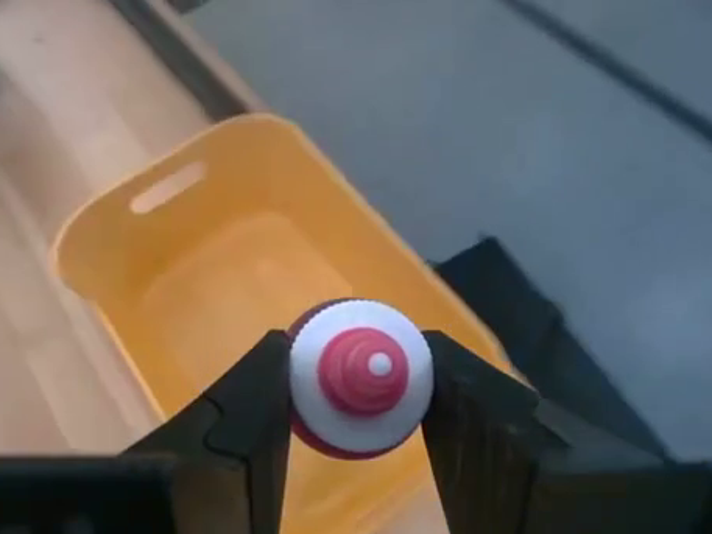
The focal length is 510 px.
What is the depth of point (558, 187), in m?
1.325
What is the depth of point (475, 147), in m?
1.390
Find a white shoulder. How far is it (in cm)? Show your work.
Pixel: (318, 337)
Edges: (361, 299), (361, 458)
Size in the image = 458 - 299 = 159 px
Real size ≈ 2.9 cm
Distance = focal length × real size / size in the image = 510 × 2.9 / 159 = 9.3 cm
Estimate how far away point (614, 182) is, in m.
1.319
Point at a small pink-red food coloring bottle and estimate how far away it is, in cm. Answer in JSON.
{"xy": [360, 379], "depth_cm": 8.6}
